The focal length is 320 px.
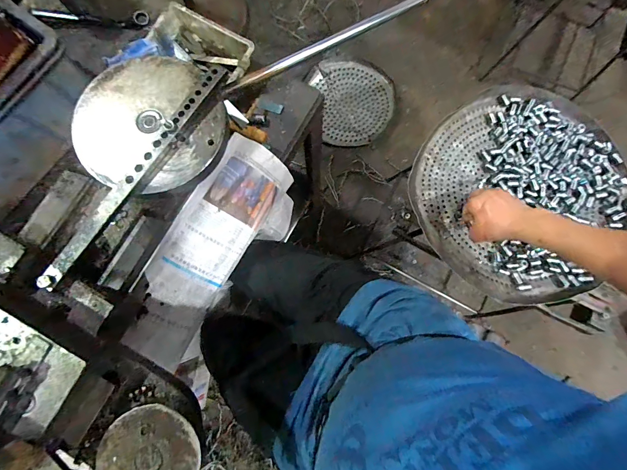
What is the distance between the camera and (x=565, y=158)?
23.41 inches

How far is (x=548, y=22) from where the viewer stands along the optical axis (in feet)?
4.31

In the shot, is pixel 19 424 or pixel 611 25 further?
pixel 611 25

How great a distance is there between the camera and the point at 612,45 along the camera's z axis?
133.3 centimetres

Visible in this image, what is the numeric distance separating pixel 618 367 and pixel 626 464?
141.3 centimetres

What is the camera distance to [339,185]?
4.230 feet

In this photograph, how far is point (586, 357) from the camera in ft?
3.82

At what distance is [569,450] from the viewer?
0.568 ft

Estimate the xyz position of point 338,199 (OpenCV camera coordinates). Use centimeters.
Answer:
(9.8, -14.4, 128.4)

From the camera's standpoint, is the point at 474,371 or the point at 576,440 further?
the point at 474,371

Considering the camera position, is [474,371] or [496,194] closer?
[474,371]

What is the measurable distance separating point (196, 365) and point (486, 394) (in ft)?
2.04

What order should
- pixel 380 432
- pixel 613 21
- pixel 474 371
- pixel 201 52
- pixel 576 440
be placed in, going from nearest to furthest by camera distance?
pixel 576 440, pixel 380 432, pixel 474 371, pixel 201 52, pixel 613 21

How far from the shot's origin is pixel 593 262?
364 mm

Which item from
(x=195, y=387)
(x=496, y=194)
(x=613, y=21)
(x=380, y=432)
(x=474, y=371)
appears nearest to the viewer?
(x=380, y=432)

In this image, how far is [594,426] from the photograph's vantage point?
7.04 inches

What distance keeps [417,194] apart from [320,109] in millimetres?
849

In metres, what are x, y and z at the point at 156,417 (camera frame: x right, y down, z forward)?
(-0.156, 0.182, 0.329)

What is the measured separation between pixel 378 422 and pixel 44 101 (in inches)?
24.37

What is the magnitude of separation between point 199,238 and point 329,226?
32.11 inches

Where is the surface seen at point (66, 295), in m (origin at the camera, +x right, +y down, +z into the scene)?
(-0.284, 0.070, 0.378)

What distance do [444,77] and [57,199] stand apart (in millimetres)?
1493

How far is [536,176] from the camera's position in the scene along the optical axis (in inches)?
23.23
